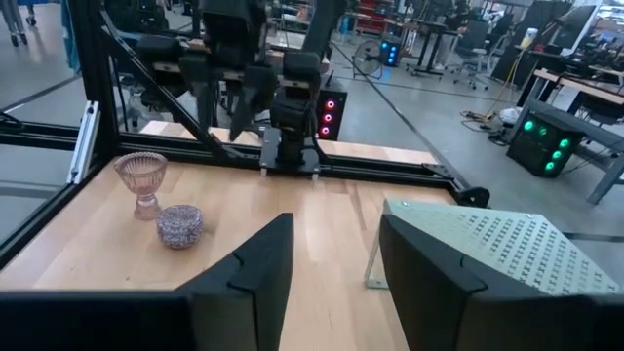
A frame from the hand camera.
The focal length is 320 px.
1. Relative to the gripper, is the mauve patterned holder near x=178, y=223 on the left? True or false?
True.
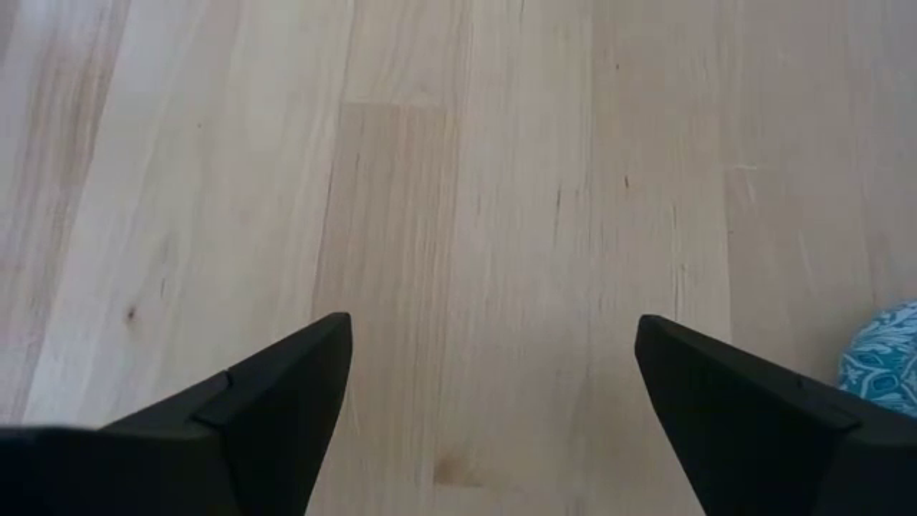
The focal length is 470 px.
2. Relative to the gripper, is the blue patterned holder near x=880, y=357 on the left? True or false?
False.
